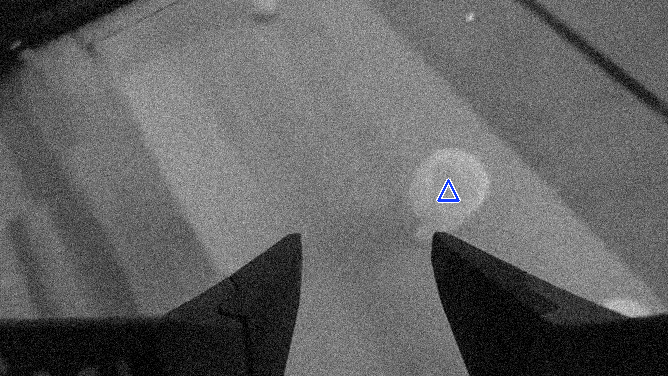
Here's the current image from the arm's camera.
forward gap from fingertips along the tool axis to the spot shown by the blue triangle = 0.046 m
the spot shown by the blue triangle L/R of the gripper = Right
